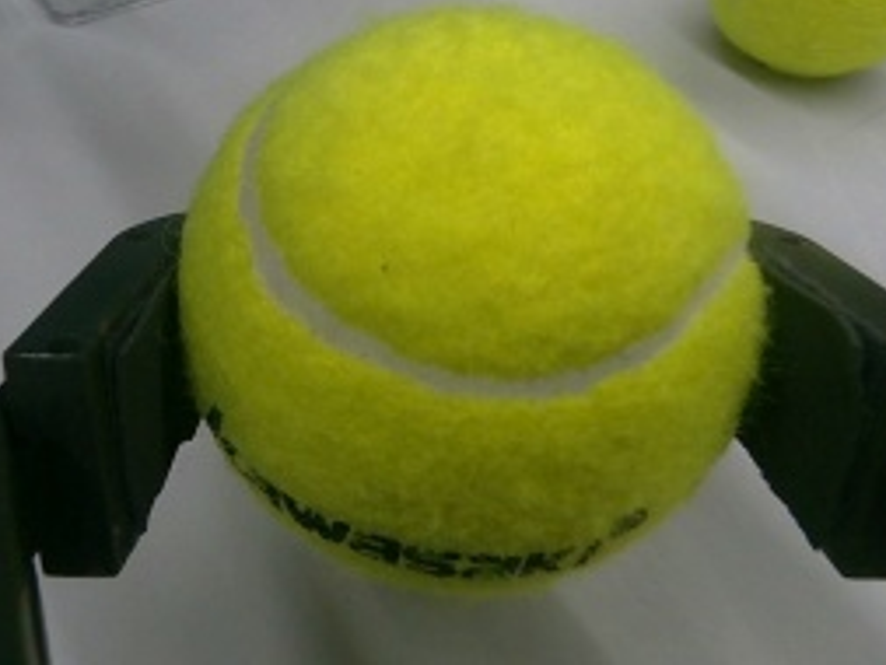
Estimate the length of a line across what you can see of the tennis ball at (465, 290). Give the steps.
Real span ≈ 4.7 cm
Opposite edges: (326, 54), (615, 545)
Span in pixels = √((615 - 326)² + (545 - 54)²) = 570 px
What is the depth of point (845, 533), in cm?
7.0
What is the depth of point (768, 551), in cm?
13.0
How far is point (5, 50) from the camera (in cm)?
22.4
